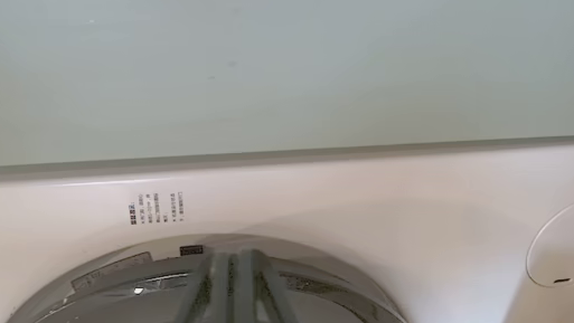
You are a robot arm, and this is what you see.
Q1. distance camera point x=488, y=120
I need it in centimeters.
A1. ~47.8 centimetres

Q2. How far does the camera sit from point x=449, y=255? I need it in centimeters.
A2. ~54.0 centimetres

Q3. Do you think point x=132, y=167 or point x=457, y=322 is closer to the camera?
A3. point x=132, y=167

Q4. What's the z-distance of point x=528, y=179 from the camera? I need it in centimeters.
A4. ~51.7 centimetres

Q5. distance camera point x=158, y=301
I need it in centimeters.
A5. ~46.9 centimetres

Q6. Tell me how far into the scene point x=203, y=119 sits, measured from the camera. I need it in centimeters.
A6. ~42.4 centimetres

